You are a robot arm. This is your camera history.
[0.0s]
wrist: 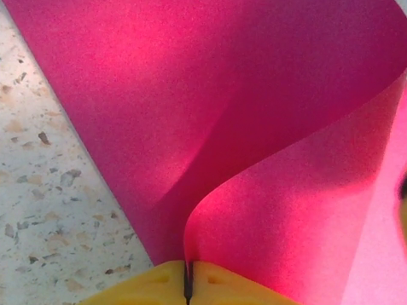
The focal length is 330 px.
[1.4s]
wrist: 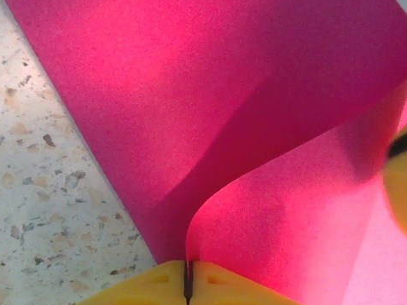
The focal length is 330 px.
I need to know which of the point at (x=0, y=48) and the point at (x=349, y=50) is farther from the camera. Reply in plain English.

Between the point at (x=0, y=48) and the point at (x=349, y=50), the greater distance from the camera belongs to the point at (x=349, y=50).

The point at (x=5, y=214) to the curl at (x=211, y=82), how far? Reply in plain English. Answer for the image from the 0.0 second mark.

The distance of the point at (x=5, y=214) from the curl at (x=211, y=82) is about 0.065m.

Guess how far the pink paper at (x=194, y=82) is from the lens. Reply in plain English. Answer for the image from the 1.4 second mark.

Seen from the camera, the pink paper at (x=194, y=82) lies at a depth of 0.090m.

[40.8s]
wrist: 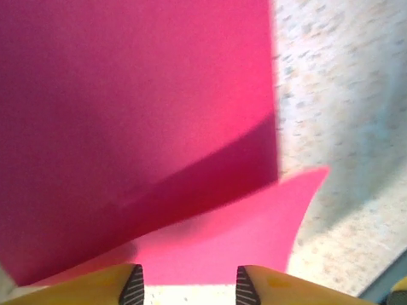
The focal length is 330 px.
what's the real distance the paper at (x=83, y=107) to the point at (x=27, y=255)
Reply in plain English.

Going straight from the paper at (x=83, y=107) to the point at (x=27, y=255) covers 0.041m.

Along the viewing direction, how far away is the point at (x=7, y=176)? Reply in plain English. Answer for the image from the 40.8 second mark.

The depth at the point at (x=7, y=176) is 0.074m.

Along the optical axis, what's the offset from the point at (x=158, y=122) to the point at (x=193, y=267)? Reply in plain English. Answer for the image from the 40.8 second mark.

Measured from the camera, the point at (x=193, y=267) sits behind the point at (x=158, y=122) by 0.033m.

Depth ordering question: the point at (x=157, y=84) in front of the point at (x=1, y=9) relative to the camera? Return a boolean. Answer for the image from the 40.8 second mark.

false

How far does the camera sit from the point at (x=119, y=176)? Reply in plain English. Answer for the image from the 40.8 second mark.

The distance from the camera to the point at (x=119, y=176) is 0.093m.

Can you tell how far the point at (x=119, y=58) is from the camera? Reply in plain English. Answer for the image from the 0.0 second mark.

Along the camera's viewing axis, the point at (x=119, y=58) is 0.085m out.

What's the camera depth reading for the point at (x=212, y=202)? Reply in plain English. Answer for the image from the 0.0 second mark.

The z-distance from the camera to the point at (x=212, y=202) is 0.095m.

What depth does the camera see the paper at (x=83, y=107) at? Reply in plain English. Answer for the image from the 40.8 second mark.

By my estimate, the paper at (x=83, y=107) is 0.079m from the camera.

